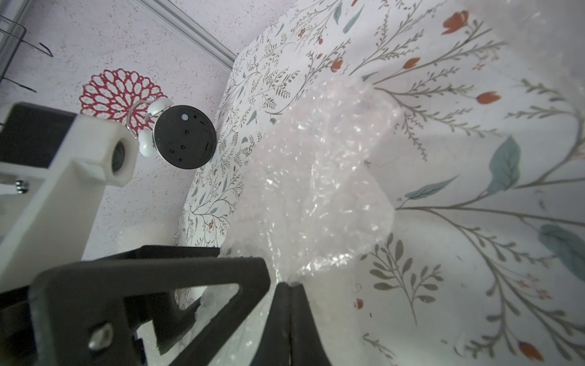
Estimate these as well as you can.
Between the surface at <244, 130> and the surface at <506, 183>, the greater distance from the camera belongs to the surface at <244, 130>.
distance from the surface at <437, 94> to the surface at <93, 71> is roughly 62.7 centimeters
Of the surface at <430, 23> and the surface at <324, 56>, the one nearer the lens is the surface at <430, 23>.
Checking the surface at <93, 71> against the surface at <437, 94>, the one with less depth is the surface at <437, 94>.
